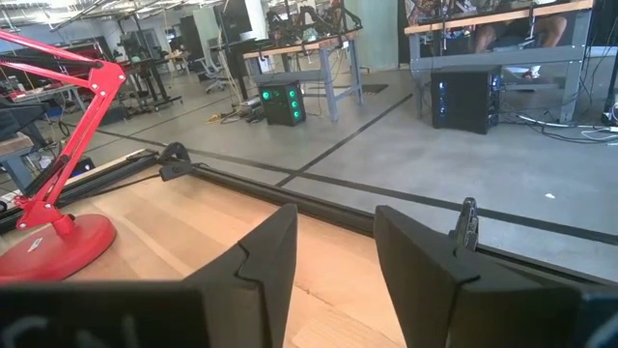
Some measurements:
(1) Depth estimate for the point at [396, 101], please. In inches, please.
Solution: About 148.8 in.
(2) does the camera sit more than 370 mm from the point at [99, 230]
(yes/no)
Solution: Yes.
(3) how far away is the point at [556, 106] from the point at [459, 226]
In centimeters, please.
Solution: About 309.3 cm.
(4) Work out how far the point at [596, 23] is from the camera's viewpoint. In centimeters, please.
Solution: About 220.7 cm.
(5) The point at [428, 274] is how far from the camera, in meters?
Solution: About 0.067 m.
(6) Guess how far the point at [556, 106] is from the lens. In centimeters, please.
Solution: About 262.6 cm.
